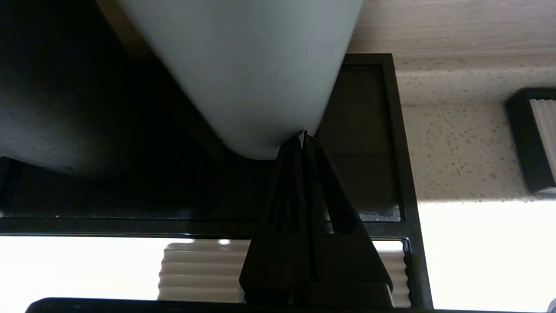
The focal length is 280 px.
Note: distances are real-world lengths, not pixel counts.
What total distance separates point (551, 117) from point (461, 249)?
4.93 inches

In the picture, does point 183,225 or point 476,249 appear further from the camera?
point 476,249

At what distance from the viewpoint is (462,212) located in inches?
8.29

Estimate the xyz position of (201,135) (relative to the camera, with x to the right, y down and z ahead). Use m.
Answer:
(-0.046, -0.015, 0.167)

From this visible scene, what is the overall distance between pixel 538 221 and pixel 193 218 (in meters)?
0.245

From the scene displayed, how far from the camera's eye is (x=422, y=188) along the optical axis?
0.219m

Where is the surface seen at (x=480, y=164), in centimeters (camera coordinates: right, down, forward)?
(16.4, 0.3, 22.4)

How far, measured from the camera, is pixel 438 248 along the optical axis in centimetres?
20.2

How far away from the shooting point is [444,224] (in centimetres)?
20.9

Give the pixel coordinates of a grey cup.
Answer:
(243, 74)

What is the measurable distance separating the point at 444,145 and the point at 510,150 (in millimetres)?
53

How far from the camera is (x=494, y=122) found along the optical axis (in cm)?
23.7

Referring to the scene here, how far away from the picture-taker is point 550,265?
195 mm

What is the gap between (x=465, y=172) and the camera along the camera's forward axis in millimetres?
223

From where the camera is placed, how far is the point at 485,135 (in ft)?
0.766

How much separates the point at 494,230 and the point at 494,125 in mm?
91

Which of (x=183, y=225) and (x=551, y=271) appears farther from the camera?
(x=551, y=271)
